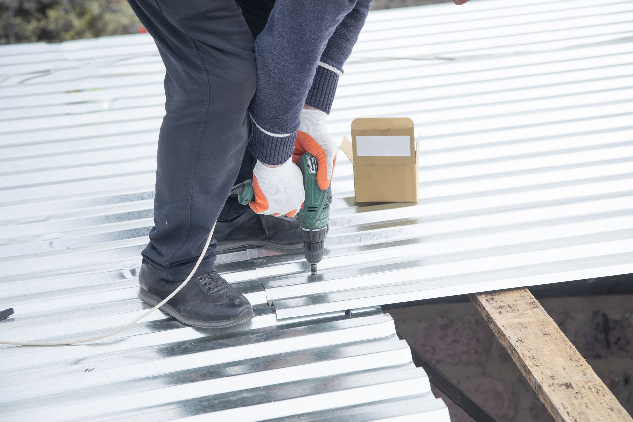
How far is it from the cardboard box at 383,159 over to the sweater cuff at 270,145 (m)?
0.505 metres
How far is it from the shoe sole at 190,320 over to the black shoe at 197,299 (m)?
0.051 metres
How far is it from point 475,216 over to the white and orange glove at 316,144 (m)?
0.530 metres
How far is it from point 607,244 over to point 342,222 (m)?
0.683 metres
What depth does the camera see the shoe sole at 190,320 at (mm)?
1870 millimetres
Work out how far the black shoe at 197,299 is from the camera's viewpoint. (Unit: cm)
187.5 centimetres
